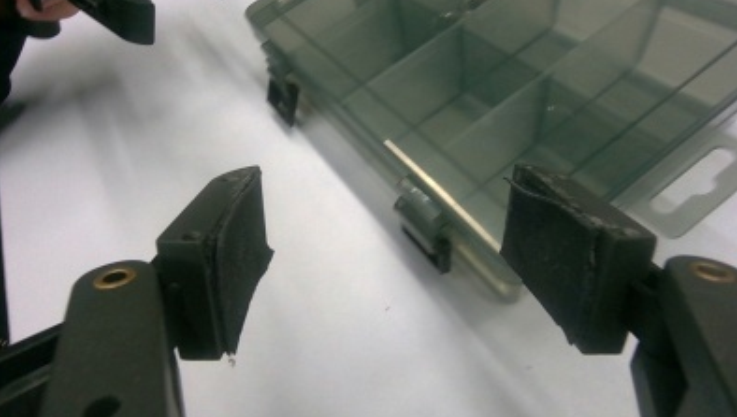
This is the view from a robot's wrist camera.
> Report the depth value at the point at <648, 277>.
7.3 cm
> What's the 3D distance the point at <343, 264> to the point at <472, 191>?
7.1 cm
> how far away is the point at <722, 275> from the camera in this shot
6.6 cm
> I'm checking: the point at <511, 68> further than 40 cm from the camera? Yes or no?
no
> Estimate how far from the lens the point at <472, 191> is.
13.2 cm
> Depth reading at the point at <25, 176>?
26.8 cm
